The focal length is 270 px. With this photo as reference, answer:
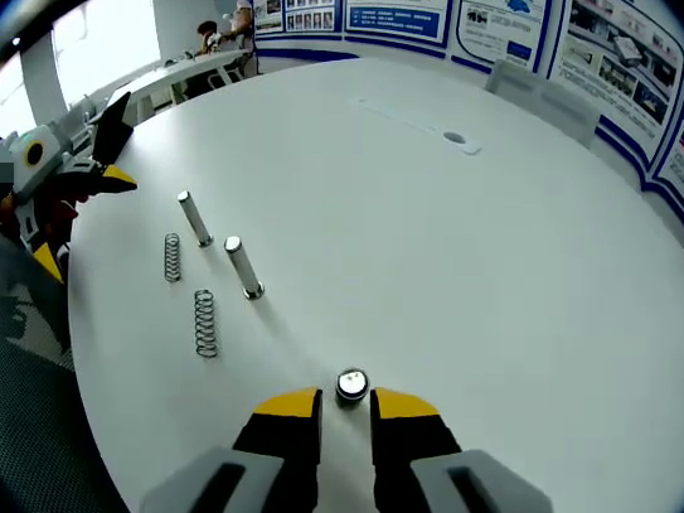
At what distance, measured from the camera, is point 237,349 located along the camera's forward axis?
0.171 m

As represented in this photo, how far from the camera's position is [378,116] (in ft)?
1.400

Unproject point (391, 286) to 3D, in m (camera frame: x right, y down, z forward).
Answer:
(0.039, 0.024, 0.206)

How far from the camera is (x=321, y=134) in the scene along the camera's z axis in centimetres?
37.4

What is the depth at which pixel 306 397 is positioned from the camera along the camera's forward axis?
9.3 centimetres

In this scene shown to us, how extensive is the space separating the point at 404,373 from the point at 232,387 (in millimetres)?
118

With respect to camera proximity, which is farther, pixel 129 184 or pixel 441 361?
pixel 129 184

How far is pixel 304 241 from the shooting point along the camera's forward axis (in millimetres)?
235

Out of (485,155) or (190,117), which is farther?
(190,117)

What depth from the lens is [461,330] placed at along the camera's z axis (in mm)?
182

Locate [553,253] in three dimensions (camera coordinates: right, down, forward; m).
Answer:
(0.242, -0.005, 0.233)

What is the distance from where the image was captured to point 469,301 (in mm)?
197

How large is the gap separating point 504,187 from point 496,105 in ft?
1.705

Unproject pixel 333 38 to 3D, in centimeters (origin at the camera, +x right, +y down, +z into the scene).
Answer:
(-11.5, -245.9, 223.7)

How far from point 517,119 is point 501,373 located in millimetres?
707

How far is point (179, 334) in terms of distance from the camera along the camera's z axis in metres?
0.175

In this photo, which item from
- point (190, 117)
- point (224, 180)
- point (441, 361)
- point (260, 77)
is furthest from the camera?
point (260, 77)

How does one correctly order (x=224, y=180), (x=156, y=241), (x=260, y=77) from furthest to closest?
(x=260, y=77)
(x=224, y=180)
(x=156, y=241)

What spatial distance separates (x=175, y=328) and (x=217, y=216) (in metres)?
0.128

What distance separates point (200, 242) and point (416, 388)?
0.731 ft

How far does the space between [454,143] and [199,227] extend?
0.384 meters

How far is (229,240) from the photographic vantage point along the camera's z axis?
15.7 centimetres

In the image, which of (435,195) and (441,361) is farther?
(435,195)
